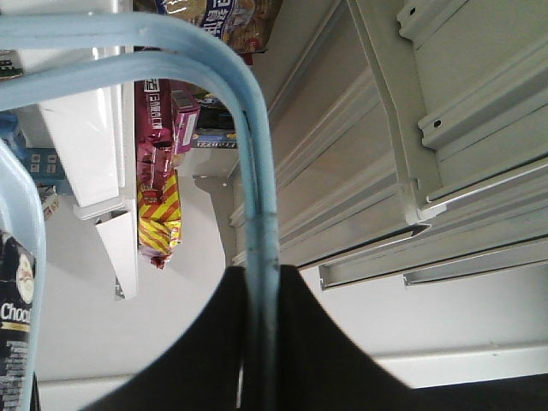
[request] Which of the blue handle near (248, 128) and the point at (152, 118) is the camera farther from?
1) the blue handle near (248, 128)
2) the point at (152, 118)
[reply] 2)
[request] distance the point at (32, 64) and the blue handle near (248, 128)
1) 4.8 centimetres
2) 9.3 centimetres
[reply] 2)
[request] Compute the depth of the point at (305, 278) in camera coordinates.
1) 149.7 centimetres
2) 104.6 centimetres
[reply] 1)
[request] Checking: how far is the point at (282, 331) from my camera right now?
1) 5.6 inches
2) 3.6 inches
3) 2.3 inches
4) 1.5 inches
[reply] 2)
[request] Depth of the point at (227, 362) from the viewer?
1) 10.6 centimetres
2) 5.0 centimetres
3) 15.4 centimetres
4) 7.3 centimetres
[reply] 4)
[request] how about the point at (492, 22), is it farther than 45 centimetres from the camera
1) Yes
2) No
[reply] 2)
